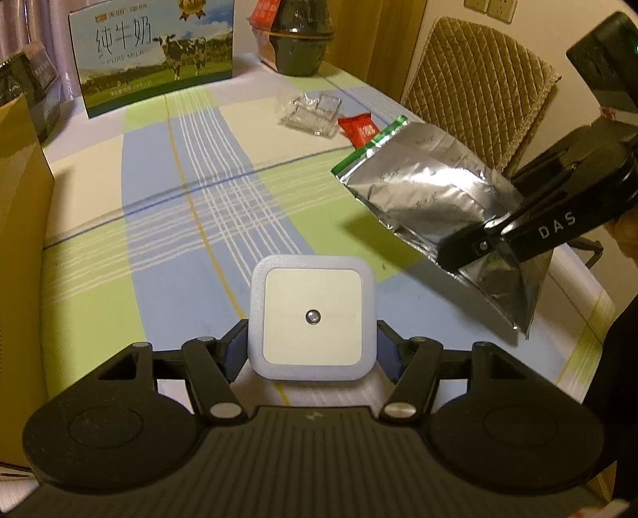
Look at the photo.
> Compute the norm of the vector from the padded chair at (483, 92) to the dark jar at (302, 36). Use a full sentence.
Going straight from the padded chair at (483, 92) to the dark jar at (302, 36) covers 21.3 inches.
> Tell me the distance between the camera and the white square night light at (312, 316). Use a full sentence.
The photo places the white square night light at (312, 316) at a depth of 4.9 inches.
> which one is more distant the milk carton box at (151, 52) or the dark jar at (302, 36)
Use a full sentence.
In terms of distance to the camera, between the milk carton box at (151, 52) and the dark jar at (302, 36) the larger belongs to the dark jar.
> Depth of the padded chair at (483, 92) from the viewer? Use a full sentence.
The distance from the camera to the padded chair at (483, 92) is 25.1 inches.
